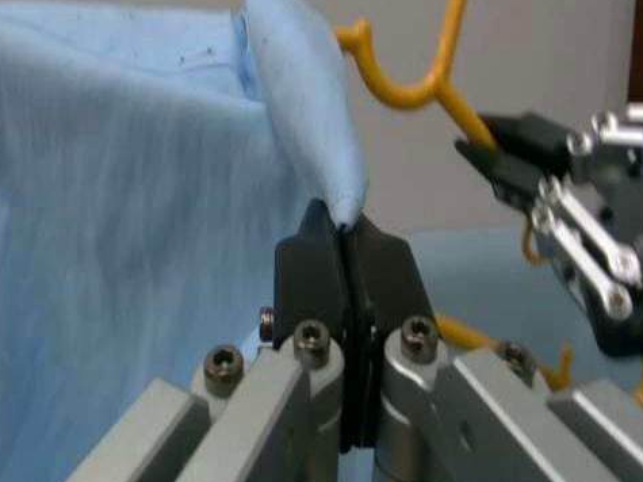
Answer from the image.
**Question:** Camera distance of the surface at 344,10?
(1) 34.5 cm
(2) 7.2 cm
(3) 15.8 cm
(4) 75.2 cm
**Answer:** 4

**Question:** Please report the distance between the lens and the surface at 477,8.
(1) 22.0 cm
(2) 80.4 cm
(3) 153.9 cm
(4) 42.0 cm
**Answer:** 2

**Question:** How far does the surface at 508,228 sit from the surface at 477,8?
(1) 21.0 cm
(2) 30.7 cm
(3) 14.3 cm
**Answer:** 2

**Question:** Depth to the surface at 381,168, please.
(1) 79.7 cm
(2) 39.3 cm
(3) 19.4 cm
(4) 161.6 cm
**Answer:** 1

**Question:** please estimate depth for the surface at 432,225
(1) 145.7 cm
(2) 83.0 cm
**Answer:** 2

**Question:** What's the distance to the surface at 493,253 from the camera position?
(1) 151.2 cm
(2) 83.9 cm
**Answer:** 2

